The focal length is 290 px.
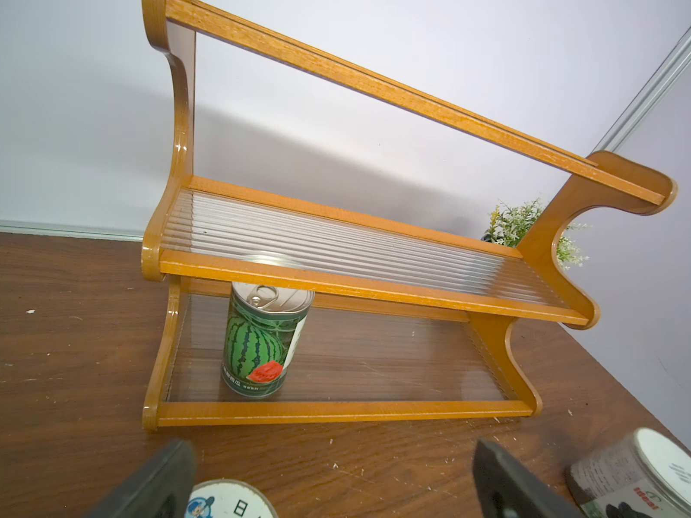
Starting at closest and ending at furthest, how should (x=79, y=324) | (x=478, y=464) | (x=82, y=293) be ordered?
(x=478, y=464) < (x=79, y=324) < (x=82, y=293)

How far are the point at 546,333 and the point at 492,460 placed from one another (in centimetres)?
68.9

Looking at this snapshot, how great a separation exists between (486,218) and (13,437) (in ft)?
2.712

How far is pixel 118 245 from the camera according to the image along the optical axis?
1.375 feet

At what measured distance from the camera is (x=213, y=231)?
0.249m

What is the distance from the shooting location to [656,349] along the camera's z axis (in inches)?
24.45

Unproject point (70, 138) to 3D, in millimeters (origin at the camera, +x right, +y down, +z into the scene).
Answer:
(-358, -146, 369)

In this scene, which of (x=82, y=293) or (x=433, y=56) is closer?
(x=82, y=293)

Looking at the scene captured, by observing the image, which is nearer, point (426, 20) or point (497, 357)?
point (426, 20)

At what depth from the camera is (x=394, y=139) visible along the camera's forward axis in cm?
53.0

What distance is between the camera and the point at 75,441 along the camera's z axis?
9.02 inches

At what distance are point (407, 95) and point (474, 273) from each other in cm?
23.2

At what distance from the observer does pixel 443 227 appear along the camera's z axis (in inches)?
27.27

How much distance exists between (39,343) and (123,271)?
4.94 inches

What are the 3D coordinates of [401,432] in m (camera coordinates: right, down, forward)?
(0.066, 0.193, 0.336)

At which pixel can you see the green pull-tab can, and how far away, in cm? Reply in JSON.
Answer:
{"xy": [260, 345], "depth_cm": 25.0}

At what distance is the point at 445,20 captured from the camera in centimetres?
45.1

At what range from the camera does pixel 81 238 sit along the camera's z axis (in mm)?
406
